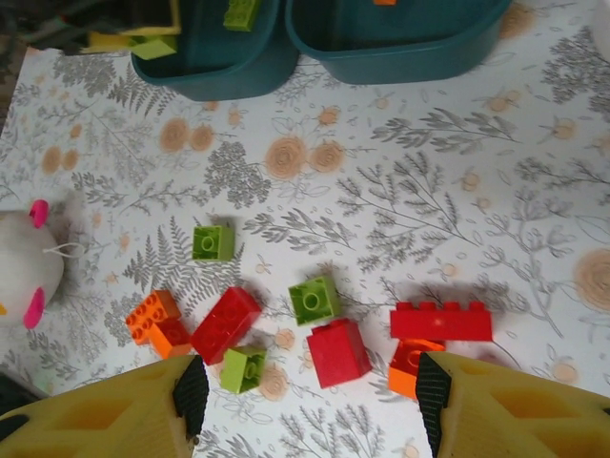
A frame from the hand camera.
In camera coordinates, the long red brick at (440, 322) has a depth of 9.4 inches.
Measured in 3D, the distance from the long red brick at (440, 322) to pixel (338, 341) is 2.8 inches.
The vector from pixel (81, 384) to pixel (150, 431) has a length of 17.1 inches.
In this image, the depth of pixel (278, 134) is roughly 13.9 inches.
Measured from the camera, the closer of pixel (206, 221) and pixel (338, 341) is pixel (338, 341).
The segment joining pixel (421, 242) and pixel (332, 65) has a length of 5.9 inches.
Measured point to point, pixel (206, 221) and pixel (278, 134) are 4.4 inches apart.
